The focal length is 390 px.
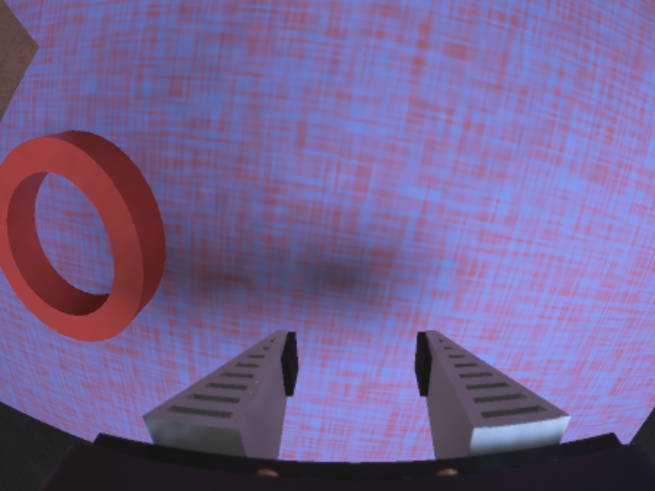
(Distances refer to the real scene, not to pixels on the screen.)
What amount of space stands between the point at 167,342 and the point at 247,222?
3.55 inches

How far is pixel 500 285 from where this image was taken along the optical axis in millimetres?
179

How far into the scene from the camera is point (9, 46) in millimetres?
127

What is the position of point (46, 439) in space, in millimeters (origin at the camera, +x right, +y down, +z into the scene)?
(-1562, 1041, 1580)

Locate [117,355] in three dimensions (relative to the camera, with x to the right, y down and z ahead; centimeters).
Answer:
(-13.2, 6.8, 21.4)

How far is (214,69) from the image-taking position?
152mm

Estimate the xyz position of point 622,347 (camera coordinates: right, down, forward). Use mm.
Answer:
(182, 64, 189)

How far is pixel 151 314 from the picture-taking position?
0.200 metres

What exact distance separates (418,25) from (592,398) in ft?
0.809

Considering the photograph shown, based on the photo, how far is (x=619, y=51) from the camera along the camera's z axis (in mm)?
131

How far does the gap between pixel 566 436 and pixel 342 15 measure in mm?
292

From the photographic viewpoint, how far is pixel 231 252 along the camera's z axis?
182 mm

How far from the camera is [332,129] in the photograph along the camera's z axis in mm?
159

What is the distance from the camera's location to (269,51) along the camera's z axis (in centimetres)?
14.8

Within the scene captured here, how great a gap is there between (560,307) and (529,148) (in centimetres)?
8.9

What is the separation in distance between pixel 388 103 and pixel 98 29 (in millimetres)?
143

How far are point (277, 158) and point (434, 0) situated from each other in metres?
0.095

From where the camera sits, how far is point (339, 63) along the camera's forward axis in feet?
0.487
